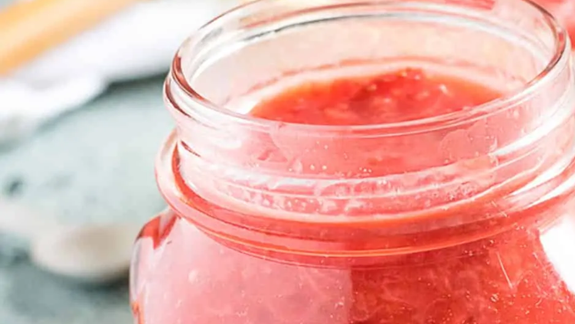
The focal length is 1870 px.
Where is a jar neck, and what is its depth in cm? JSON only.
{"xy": [382, 156], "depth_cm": 28.2}
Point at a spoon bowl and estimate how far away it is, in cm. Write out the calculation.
Position in the image: (87, 252)
Edges: (30, 254), (132, 249)
Span in the image = sqrt((132 - 30)**2 + (254 - 249)**2) = 102 px
Real span ~ 2.4 cm
Distance = focal length * real span / span in the image = 1870 * 2.4 / 102 = 44.0 cm
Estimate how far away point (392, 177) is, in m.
0.28
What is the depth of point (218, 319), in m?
0.29
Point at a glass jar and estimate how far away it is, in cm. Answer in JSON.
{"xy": [387, 311], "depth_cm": 28.5}
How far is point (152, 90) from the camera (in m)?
0.54
